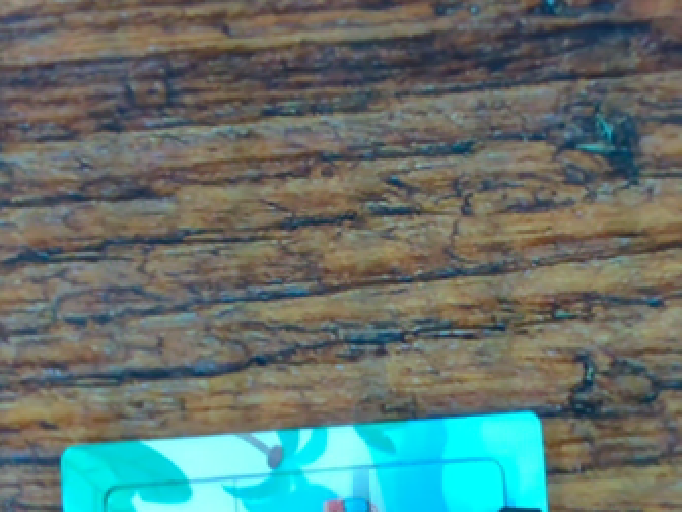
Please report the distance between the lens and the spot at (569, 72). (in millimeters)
Somewhere near 287 millimeters.
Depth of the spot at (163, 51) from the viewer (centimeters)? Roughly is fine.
30 centimeters, roughly.
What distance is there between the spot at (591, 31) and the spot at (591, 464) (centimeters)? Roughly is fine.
About 14 centimeters.
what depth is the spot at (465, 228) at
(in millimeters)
Its depth is about 288 millimeters.
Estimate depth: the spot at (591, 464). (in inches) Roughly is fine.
I'd estimate 11 inches.
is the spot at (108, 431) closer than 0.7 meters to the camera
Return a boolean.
True
